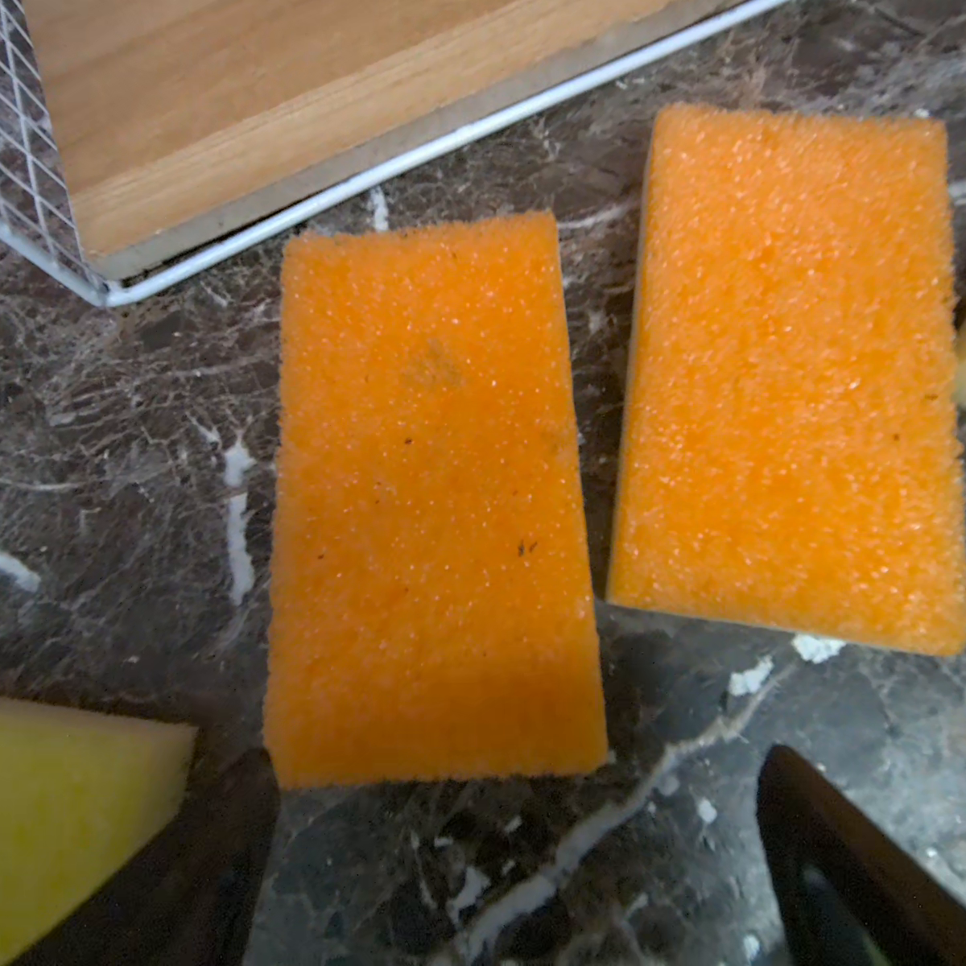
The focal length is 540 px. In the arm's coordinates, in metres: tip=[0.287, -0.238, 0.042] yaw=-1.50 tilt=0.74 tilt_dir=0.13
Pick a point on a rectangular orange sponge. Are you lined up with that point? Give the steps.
Rectangular orange sponge: at (433, 625)
Where the gripper would land if lowered straight down: (510, 763)
Offset right in the image ≈ -0.015 m
Offset up in the image ≈ 0.024 m
Image right, in the arm's axes = (cos(yaw), sin(yaw)) = (cos(-1.50), sin(-1.50)) = (0.071, -0.997)
Image up, in the arm's axes = (-sin(yaw), cos(yaw)) = (0.997, 0.071)
Move = offset right × image right + offset up × image up = -0.015 × (0.071, -0.997) + 0.024 × (0.997, 0.071) = (0.023, 0.017) m
Target = tip + move = (0.287, -0.238) + (0.023, 0.017) = (0.310, -0.221) m
Length of the move = √(0.023² + 0.017²) = 0.029 m
Lined up (within 0.02 m)? 0.029 ≥ 0.02, so no
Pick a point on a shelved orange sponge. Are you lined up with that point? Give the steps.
Shelved orange sponge: at (787, 518)
Where the gripper would land if lowered straight down: (510, 763)
Offset right in the image ≈ 0.058 m
Offset up in the image ≈ 0.044 m
Image right, in the arm's axes = (cos(yaw), sin(yaw)) = (cos(-1.50), sin(-1.50)) = (0.071, -0.997)
Image up, in the arm's axes = (-sin(yaw), cos(yaw)) = (0.997, 0.071)
Move = offset right × image right + offset up × image up = 0.058 × (0.071, -0.997) + 0.044 × (0.997, 0.071) = (0.048, -0.055) m
Target = tip + move = (0.287, -0.238) + (0.048, -0.055) = (0.335, -0.293) m
Length of the move = √(0.048² + (-0.055)²) = 0.073 m
Lined up (within 0.02 m)? 0.073 ≥ 0.02, so no
